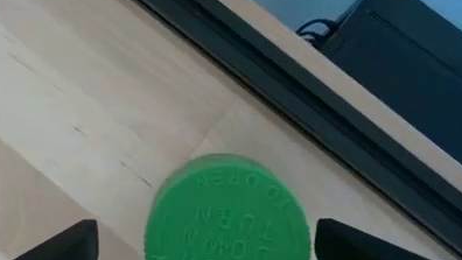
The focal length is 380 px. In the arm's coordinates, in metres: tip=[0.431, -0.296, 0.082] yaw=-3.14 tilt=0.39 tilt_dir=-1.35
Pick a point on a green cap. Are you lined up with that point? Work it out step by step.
Green cap: pixel (228, 232)
Spot straight below the gripper: (212, 237)
Error right in the picture ≈ 0.004 m
Error up in the picture ≈ 0.003 m
Picture right, in the arm's axes = (cos(yaw), sin(yaw)) = (cos(-3.14), sin(-3.14)) = (-1.000, -0.002)
Picture up, in the arm's axes = (-sin(yaw), cos(yaw)) = (0.002, -1.000)
Move = error right × picture right + error up × picture up = 0.004 × (-1.000, -0.002) + 0.003 × (0.002, -1.000) = (-0.004, -0.003) m
Target = tip + move = (0.431, -0.296) + (-0.004, -0.003) = (0.427, -0.299) m
Distance to move = √((-0.004)² + (-0.003)²) = 0.005 m
Lined up (within 0.02 m)? 0.005 < 0.02, so yes
